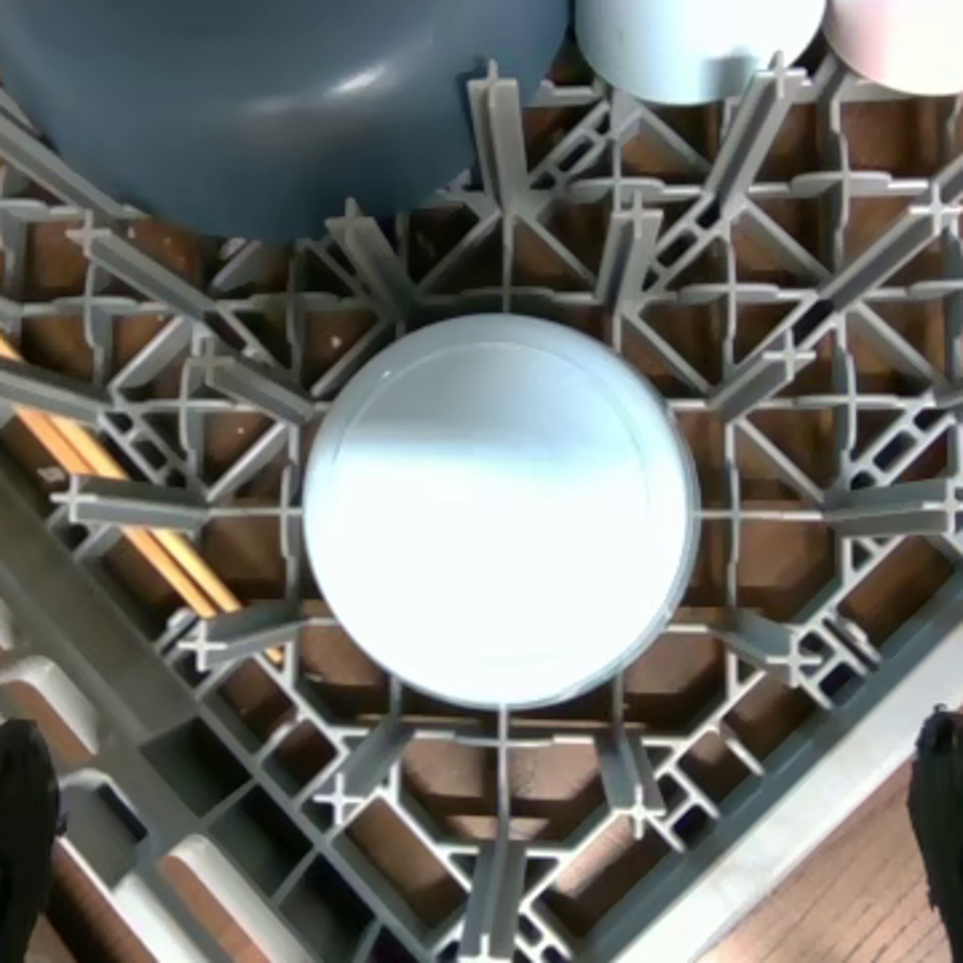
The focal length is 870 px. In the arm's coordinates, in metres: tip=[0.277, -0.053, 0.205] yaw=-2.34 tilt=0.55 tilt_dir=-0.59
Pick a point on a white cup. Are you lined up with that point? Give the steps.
White cup: pixel (678, 52)
Going straight down, the gripper lands at: (522, 671)
Gap right in the picture ≈ 0.045 m
Gap up in the picture ≈ 0.174 m
Picture right, in the arm's axes = (cos(yaw), sin(yaw)) = (cos(-2.34), sin(-2.34)) = (-0.696, -0.718)
Picture up, in the arm's axes = (-sin(yaw), cos(yaw)) = (0.718, -0.696)
Move = gap right * picture right + gap up * picture up = 0.045 * (-0.696, -0.718) + 0.174 * (0.718, -0.696) = (0.094, -0.153) m
New position = tip + move = (0.277, -0.053) + (0.094, -0.153) = (0.371, -0.206) m
Distance to move = sqrt(0.094^2 + (-0.153)^2) = 0.180 m
Lined up (within 0.02 m)? 0.180 >= 0.02, so no
